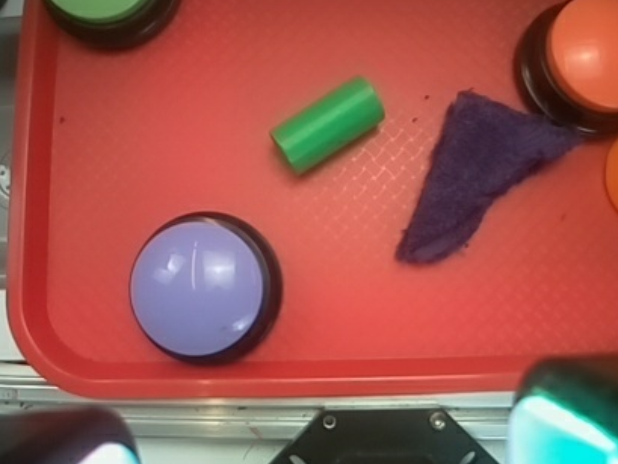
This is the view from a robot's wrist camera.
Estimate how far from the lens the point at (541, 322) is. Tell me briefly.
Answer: 0.31 meters from the camera.
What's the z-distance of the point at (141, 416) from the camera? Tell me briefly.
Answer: Estimated at 0.31 meters.
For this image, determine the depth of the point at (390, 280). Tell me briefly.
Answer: 0.32 meters, roughly.
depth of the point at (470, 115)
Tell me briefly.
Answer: I'd say 0.31 meters.
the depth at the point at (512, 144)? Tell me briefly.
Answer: Approximately 0.30 meters.
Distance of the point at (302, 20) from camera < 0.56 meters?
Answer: yep
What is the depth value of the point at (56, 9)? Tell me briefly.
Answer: About 0.32 meters from the camera.
